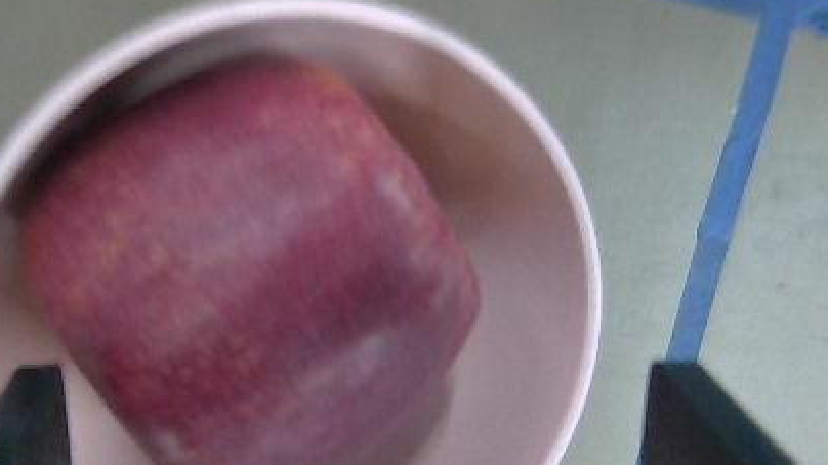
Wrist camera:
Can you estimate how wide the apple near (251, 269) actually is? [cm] Something like 6.4 cm.
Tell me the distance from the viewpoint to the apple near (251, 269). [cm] It's about 15.1 cm away.
